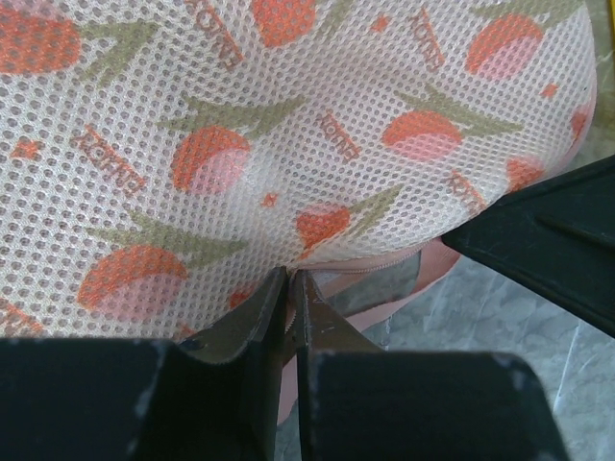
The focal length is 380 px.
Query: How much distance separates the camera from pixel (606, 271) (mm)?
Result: around 116 millimetres
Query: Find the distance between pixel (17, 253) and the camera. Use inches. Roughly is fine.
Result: around 4 inches
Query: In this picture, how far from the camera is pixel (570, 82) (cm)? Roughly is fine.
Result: around 15 centimetres
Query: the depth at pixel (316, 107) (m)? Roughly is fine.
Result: around 0.13 metres
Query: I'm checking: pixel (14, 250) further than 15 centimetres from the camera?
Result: no
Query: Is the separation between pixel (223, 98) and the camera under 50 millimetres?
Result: no
